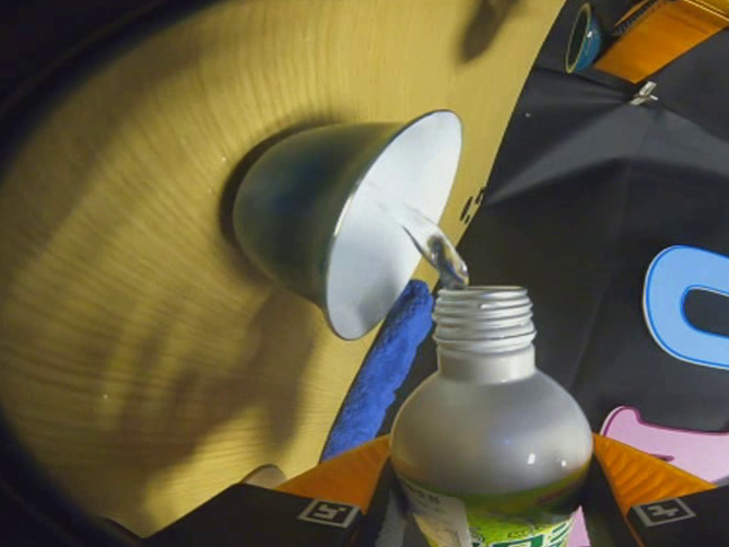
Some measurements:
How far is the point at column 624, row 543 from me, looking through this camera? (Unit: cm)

3.8cm.

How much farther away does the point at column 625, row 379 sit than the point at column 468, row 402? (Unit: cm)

31.2cm.

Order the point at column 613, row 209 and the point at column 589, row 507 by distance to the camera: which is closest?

The point at column 589, row 507.

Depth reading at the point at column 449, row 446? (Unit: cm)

8.0cm.

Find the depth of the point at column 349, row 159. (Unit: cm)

8.3cm.

